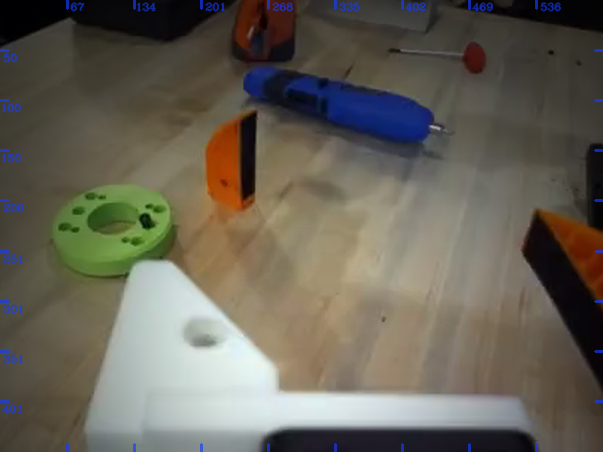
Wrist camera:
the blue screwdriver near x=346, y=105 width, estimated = 0.05 m
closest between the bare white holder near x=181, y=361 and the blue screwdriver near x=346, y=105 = The bare white holder
